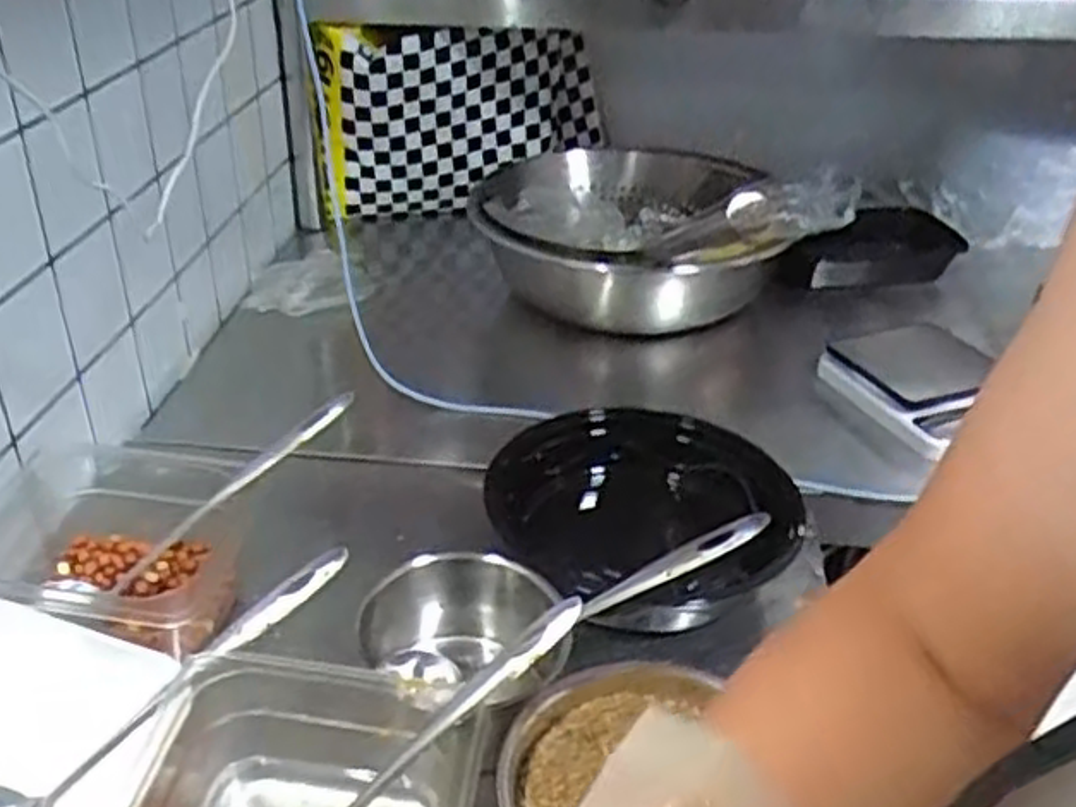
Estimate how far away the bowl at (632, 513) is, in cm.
77.4
